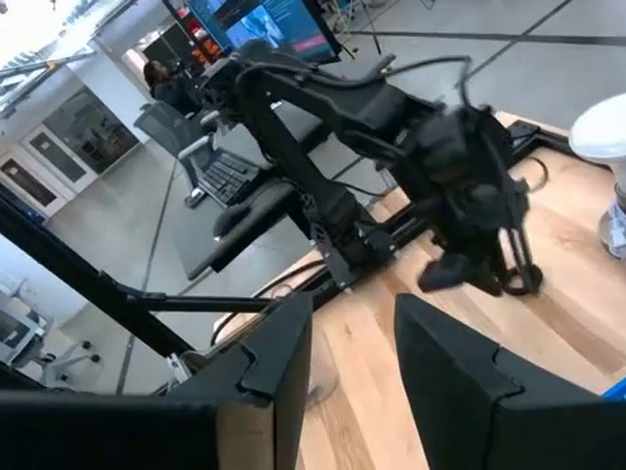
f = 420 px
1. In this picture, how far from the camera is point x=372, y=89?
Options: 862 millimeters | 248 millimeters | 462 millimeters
462 millimeters
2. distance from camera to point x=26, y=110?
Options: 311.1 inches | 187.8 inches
187.8 inches
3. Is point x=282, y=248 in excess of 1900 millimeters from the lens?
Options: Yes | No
Yes
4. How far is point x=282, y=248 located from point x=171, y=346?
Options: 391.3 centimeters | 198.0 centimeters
198.0 centimeters
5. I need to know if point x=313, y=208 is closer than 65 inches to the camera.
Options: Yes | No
Yes
